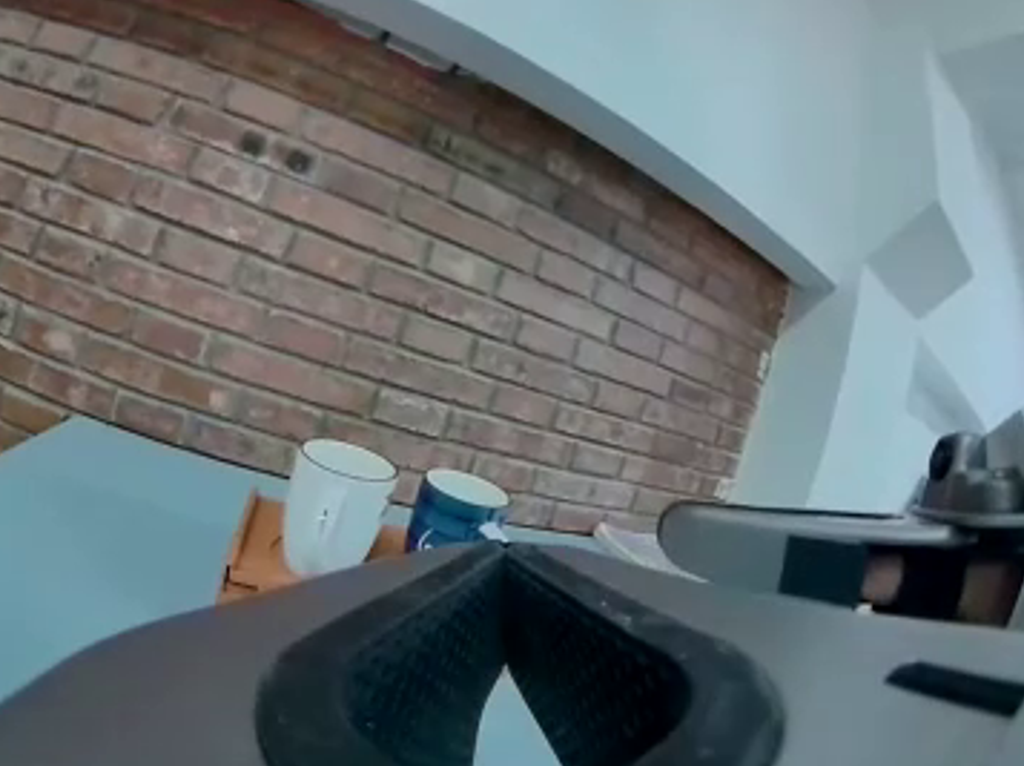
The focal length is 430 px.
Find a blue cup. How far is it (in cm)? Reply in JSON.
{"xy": [451, 506], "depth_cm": 30.9}
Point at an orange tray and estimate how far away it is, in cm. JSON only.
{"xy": [256, 540], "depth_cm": 29.1}
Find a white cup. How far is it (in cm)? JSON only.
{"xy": [334, 500], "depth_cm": 26.9}
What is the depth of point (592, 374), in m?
0.75
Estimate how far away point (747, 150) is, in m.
0.68
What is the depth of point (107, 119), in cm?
45.2
